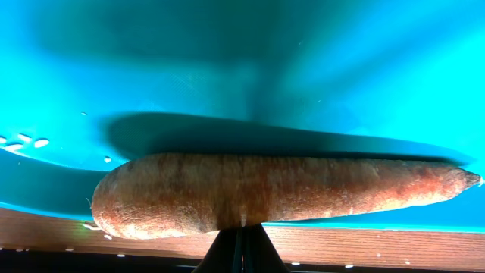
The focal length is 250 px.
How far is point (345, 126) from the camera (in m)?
0.075
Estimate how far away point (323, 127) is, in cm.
7.5
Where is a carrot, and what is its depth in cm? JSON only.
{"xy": [172, 194], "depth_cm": 7.2}
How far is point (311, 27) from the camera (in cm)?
5.2
